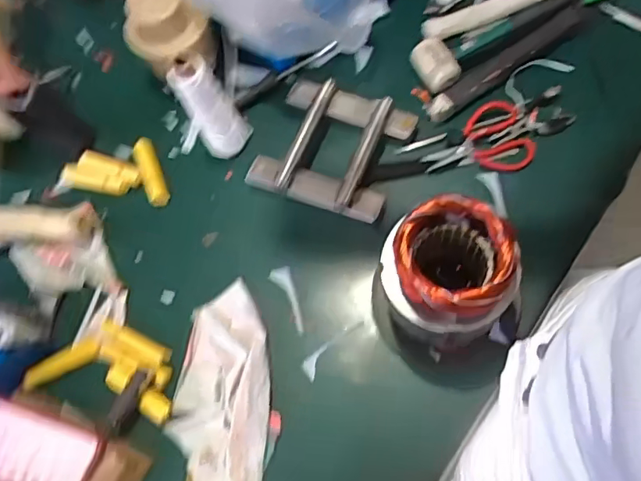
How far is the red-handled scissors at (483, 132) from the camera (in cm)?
74.5
